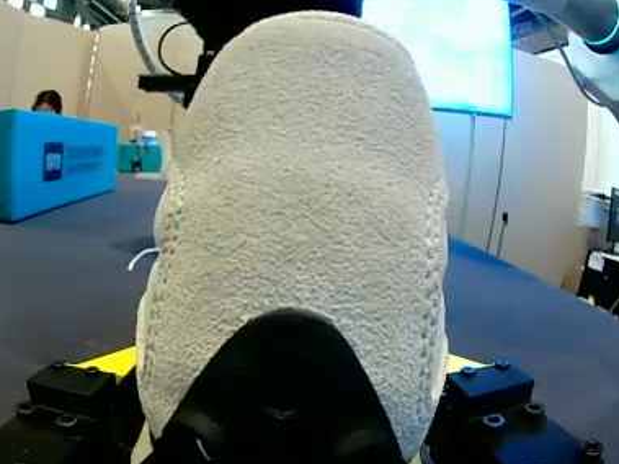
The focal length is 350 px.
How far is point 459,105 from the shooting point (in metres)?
1.462

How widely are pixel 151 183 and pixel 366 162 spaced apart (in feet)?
2.829

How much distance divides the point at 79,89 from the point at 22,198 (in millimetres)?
2556

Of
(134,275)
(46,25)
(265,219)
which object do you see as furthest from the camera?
(46,25)

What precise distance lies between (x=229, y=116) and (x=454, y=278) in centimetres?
32.6

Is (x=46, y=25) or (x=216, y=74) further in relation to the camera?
(x=46, y=25)

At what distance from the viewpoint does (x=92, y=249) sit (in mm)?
281

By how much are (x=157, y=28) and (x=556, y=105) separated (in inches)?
122.92

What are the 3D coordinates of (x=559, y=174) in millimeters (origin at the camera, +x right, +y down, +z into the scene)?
(1974, -420, 2167)

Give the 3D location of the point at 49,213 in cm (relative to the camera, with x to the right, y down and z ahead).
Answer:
(-35.4, -2.2, 37.6)

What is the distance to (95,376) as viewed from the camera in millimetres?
65

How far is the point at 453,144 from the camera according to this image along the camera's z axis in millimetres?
2061

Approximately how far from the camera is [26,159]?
1.053ft

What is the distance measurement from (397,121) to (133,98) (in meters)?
2.694

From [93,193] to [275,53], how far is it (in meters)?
0.624

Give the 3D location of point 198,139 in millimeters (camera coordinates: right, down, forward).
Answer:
(-21, -18, 62)

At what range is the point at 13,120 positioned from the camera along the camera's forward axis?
0.278 metres

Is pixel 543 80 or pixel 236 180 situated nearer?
pixel 236 180

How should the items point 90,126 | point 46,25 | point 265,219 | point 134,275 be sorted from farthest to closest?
1. point 46,25
2. point 90,126
3. point 134,275
4. point 265,219

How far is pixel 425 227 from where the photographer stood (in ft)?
0.204

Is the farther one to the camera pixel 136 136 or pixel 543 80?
pixel 543 80

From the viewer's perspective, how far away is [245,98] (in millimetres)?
60

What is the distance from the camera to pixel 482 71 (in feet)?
4.459
